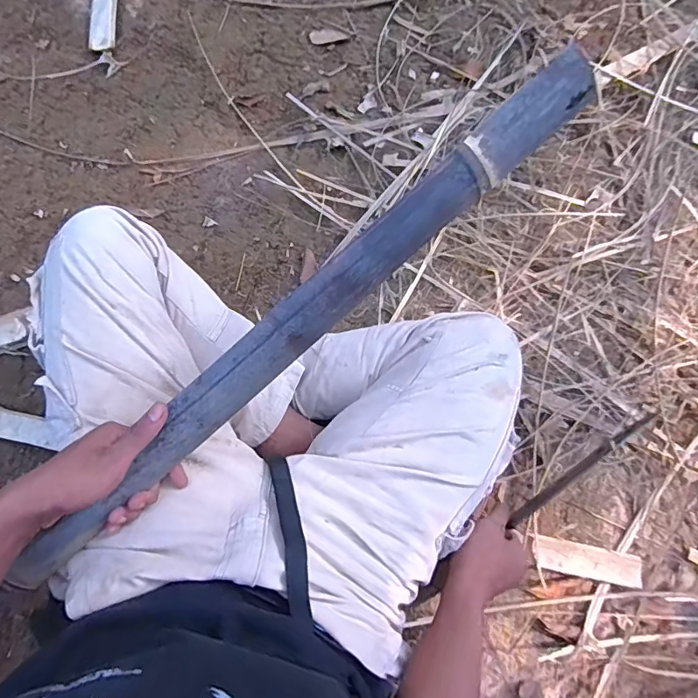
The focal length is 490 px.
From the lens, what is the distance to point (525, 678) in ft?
2.377

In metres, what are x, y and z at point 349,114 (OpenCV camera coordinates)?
(-0.003, -0.408, 0.837)

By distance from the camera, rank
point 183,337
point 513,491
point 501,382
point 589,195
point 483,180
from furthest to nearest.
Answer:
point 589,195, point 513,491, point 501,382, point 183,337, point 483,180

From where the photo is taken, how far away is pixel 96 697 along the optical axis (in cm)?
26.0

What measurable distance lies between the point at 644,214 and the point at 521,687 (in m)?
0.722

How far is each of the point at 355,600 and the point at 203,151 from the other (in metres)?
0.713

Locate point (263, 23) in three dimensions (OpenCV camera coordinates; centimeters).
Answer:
(-16.1, -60.4, 87.1)

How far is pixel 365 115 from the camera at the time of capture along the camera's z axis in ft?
2.758

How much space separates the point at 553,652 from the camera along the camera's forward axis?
2.343ft

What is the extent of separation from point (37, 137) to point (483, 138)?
76.7 cm

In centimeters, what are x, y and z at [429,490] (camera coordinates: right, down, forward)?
(8.0, 14.3, 52.9)

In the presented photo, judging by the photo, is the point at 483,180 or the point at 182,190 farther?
the point at 182,190

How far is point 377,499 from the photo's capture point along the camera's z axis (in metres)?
0.517

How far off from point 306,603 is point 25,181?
2.591 feet

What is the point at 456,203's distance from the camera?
45.0 centimetres

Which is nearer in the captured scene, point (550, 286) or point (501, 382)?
point (501, 382)

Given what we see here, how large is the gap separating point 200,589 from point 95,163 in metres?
0.711

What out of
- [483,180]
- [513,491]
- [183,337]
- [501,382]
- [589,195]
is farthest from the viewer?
[589,195]

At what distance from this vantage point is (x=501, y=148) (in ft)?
1.444

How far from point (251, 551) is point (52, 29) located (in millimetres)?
981

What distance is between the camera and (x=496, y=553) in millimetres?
553

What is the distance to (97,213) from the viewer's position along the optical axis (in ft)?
1.708
